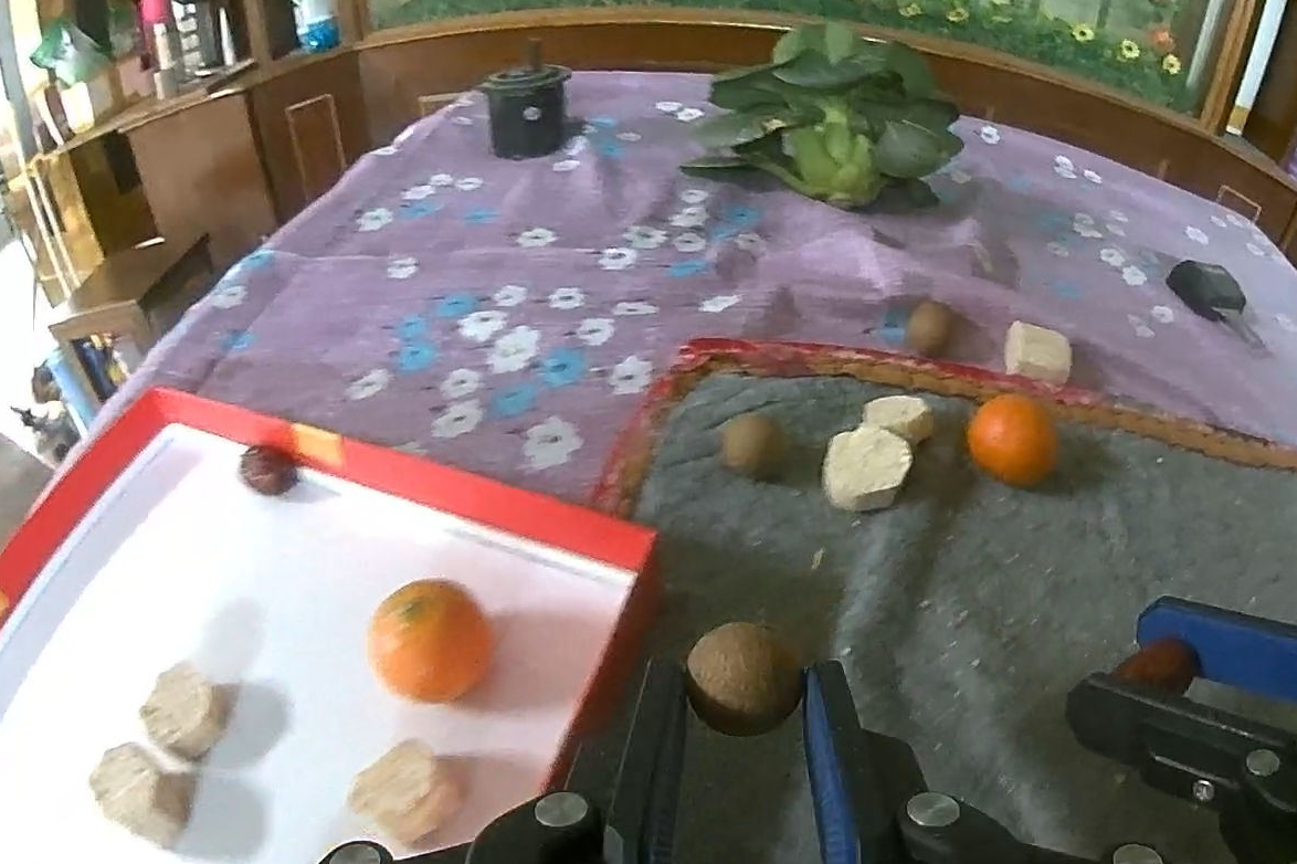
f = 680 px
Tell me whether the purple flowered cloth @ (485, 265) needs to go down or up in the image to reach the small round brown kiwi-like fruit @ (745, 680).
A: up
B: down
B
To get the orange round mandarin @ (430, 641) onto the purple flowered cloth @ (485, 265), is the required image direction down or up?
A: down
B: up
B
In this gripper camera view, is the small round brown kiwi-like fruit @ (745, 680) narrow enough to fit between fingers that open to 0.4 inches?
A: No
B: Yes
A
